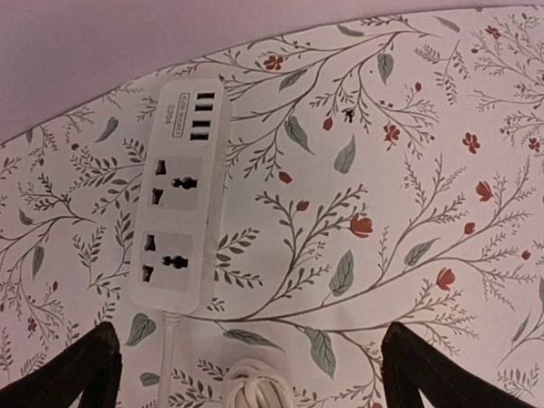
Suppose the robot wants the white power strip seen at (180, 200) dead centre in its view. Should it rotate the camera right or left?
1: right 2: left
Answer: 2: left
Splitting the photo down the middle, which half would be safe to throw away if the part of the floral cloth seen at (384, 161) is needed, left or right?
1: left 2: right
Answer: 1: left
